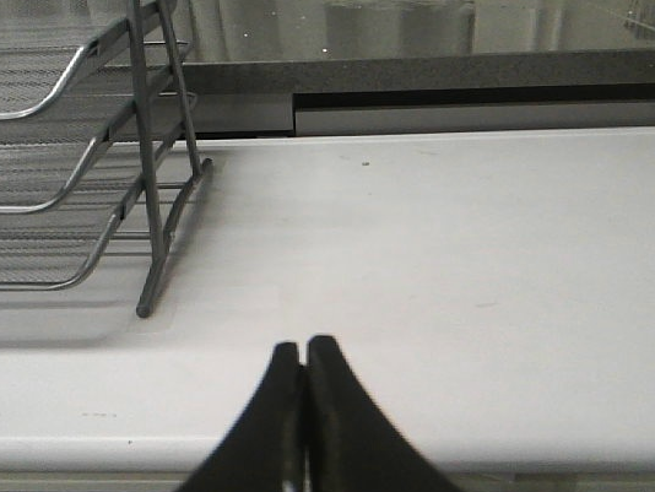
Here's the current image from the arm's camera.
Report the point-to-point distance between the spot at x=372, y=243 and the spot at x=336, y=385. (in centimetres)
Roughly 43.2 cm.
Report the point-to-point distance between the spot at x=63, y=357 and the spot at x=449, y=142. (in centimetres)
Roughly 49.6 cm.
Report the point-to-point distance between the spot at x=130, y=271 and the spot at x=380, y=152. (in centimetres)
Roughly 33.3 cm.
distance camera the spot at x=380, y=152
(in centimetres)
Roughly 70.1 cm.
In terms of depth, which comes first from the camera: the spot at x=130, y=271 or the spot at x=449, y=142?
The spot at x=130, y=271.
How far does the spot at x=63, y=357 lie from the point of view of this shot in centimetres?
Roughly 40.1 cm.
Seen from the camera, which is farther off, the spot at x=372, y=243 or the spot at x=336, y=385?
The spot at x=372, y=243.
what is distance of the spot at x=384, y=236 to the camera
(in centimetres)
Roughly 53.4 cm.
